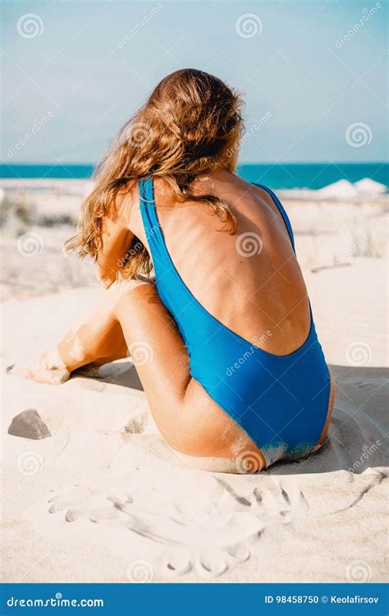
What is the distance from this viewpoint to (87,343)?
10.9ft

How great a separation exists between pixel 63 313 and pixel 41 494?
2.92 m

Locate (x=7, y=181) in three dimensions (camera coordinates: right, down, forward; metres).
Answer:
(-8.91, -6.01, 32.22)

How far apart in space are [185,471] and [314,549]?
64 cm

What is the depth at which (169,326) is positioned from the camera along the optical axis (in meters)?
2.73

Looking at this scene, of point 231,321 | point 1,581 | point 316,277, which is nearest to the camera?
point 1,581

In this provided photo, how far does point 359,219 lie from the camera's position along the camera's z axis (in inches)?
484

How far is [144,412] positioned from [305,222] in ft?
41.3

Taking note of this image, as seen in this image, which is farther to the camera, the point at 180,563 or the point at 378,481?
the point at 378,481

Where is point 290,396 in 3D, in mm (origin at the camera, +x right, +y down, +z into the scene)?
(375, 343, 2625)

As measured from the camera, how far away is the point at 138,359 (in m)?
2.72

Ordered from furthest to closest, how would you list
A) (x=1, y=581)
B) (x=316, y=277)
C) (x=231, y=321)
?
(x=316, y=277) > (x=231, y=321) > (x=1, y=581)

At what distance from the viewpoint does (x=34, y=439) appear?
321 cm

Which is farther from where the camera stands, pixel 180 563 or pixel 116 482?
pixel 116 482

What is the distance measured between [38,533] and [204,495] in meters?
0.61

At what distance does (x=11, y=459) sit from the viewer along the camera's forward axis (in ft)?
9.61

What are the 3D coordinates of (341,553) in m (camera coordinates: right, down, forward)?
(0.48, 0.80, 2.20)

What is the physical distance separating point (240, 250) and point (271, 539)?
1.03 metres

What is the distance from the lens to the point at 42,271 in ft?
27.6

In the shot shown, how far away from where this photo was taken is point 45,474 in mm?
2799

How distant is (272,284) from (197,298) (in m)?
0.29

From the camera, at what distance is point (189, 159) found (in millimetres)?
2686
